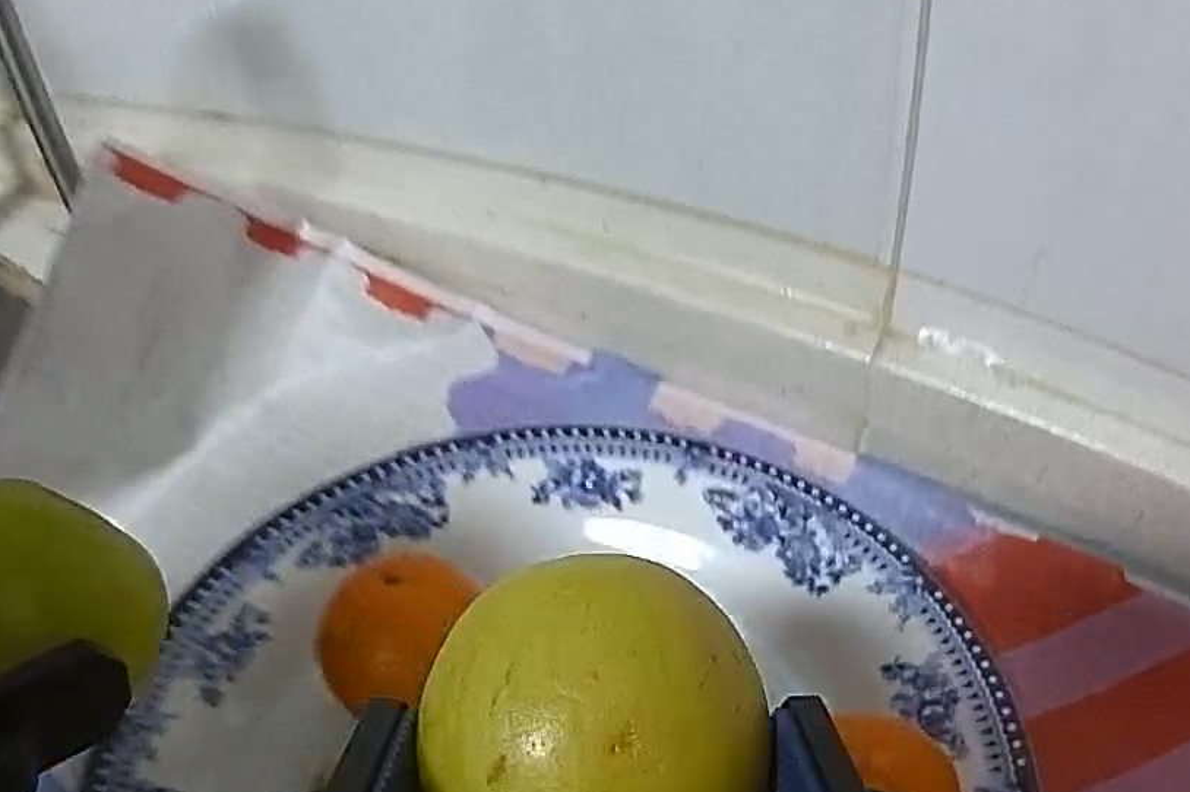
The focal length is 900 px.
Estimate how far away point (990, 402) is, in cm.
20.9
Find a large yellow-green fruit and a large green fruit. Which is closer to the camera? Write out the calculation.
Large yellow-green fruit: at (592, 712), depth: about 9.9 cm
Large green fruit: at (24, 575), depth: about 13.1 cm
Depths: 9.9 < 13.1
Closer to the camera: large yellow-green fruit
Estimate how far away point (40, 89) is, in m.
0.209
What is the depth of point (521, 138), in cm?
25.5
